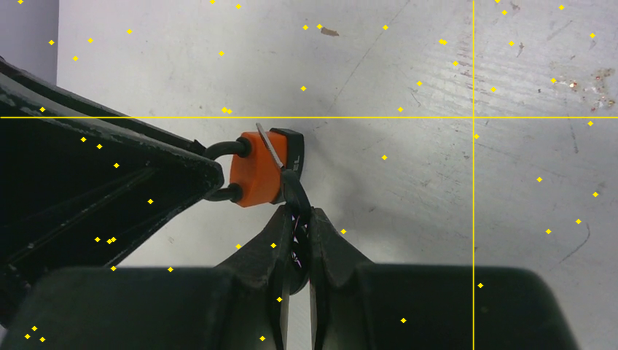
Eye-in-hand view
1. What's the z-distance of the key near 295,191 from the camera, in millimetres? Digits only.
133
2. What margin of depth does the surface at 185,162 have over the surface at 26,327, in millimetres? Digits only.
96
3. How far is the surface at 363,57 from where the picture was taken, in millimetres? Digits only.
173
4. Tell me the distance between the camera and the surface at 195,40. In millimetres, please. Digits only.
249
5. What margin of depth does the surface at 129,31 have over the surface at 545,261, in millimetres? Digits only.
167
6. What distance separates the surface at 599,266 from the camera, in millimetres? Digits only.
126
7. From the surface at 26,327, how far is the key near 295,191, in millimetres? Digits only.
106
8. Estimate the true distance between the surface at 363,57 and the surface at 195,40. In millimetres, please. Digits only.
148
